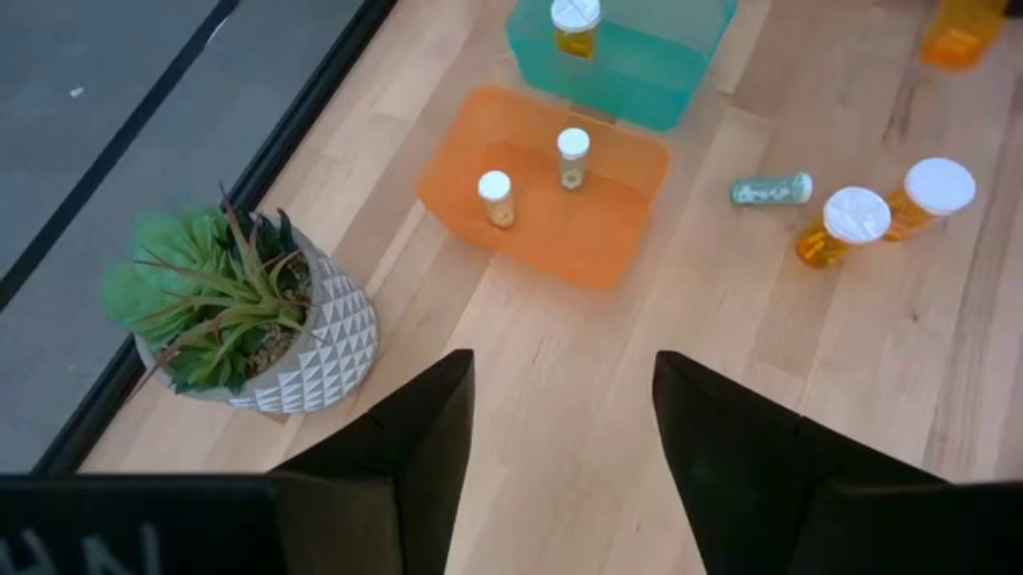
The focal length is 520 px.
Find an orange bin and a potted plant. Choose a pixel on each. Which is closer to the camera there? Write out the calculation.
Orange bin: pixel (573, 237), depth ≈ 47.5 cm
Potted plant: pixel (243, 310), depth ≈ 30.7 cm
Compare the depths: 30.7 < 47.5
Closer to the camera: potted plant
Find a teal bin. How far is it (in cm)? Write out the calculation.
Location: (659, 34)
Edge pixels: (518, 65), (708, 65)
Apparent span = 708 − 518 = 190 px
Real span ≈ 18.6 cm
Distance = focal length × real span / apparent span = 520 × 18.6 / 190 = 50.9 cm
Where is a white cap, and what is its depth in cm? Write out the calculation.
Location: (939, 181)
Edge pixels: (917, 162), (961, 206)
Apparent span = √((961 − 917)² + (206 − 162)²) = 62 px
Real span ≈ 4.5 cm
Distance = focal length × real span / apparent span = 520 × 4.5 / 62 = 37.7 cm
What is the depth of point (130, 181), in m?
1.578
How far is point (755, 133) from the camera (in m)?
0.496
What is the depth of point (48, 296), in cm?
147.1
